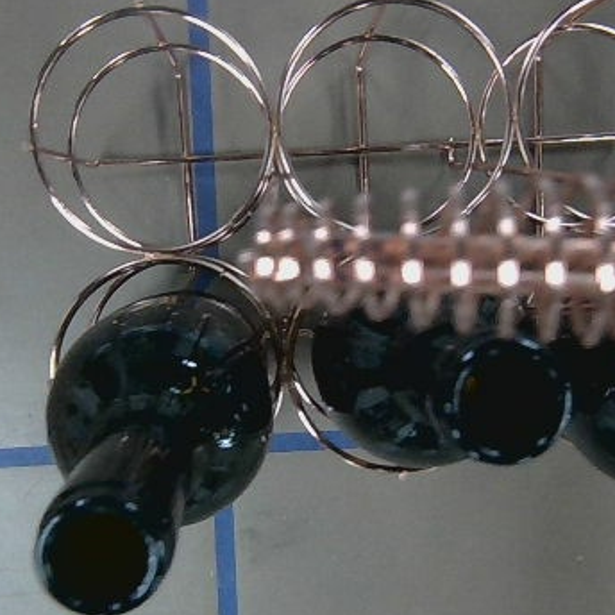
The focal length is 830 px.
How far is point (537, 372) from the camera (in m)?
0.168
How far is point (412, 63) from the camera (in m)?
0.404
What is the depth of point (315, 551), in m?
0.431
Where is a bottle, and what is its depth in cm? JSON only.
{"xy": [161, 408], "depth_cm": 22.7}
